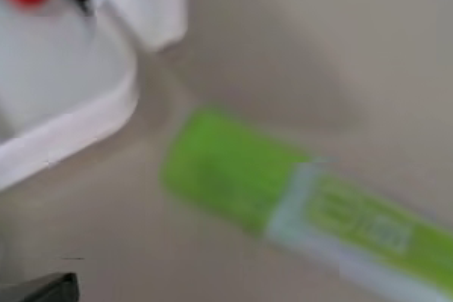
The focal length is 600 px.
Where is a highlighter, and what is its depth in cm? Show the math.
Pixel: (341, 219)
Edges: (326, 263), (361, 192)
Size in pixels = sqrt((361 - 326)^2 + (263 - 192)^2) = 79 px
Real size ≈ 2.1 cm
Distance from the camera = focal length * real size / size in pixels = 600 * 2.1 / 79 = 15.9 cm
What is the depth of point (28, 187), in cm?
15.7
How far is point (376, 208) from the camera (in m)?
0.16
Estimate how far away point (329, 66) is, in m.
0.19
